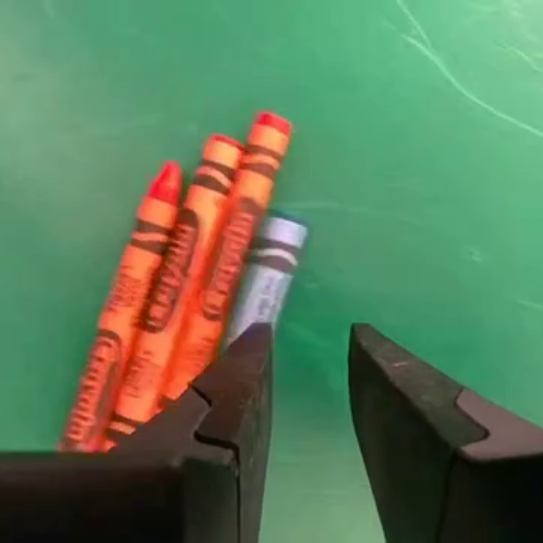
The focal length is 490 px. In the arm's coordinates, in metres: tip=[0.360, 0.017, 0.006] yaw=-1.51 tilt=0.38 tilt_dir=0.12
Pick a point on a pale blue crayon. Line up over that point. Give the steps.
Pale blue crayon: at (264, 272)
Going straight down, the gripper lands at: (317, 342)
Error right in the image ≈ -0.013 m
Error up in the image ≈ 0.018 m
Image right, in the arm's axes = (cos(yaw), sin(yaw)) = (cos(-1.51), sin(-1.51)) = (0.061, -0.998)
Image up, in the arm's axes = (-sin(yaw), cos(yaw)) = (0.998, 0.061)
Move = error right × image right + error up × image up = -0.013 × (0.061, -0.998) + 0.018 × (0.998, 0.061) = (0.017, 0.014) m
New position = tip + move = (0.360, 0.017) + (0.017, 0.014) = (0.377, 0.031) m
Distance to move = √(0.017² + 0.014²) = 0.022 m
Lined up already (within 0.02 m)? 0.022 ≥ 0.02, so no
